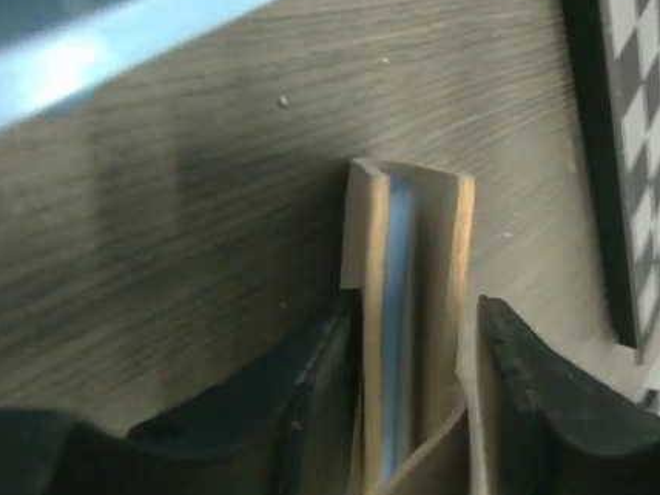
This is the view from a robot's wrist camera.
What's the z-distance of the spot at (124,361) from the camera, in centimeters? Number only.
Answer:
14.5
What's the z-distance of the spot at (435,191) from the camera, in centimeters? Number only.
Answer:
14.3
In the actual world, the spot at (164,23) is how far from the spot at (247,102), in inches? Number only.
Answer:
4.3
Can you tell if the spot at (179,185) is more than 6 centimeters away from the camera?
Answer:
yes
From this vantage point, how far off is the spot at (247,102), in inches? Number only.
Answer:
6.3
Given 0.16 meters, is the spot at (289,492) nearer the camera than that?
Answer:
yes
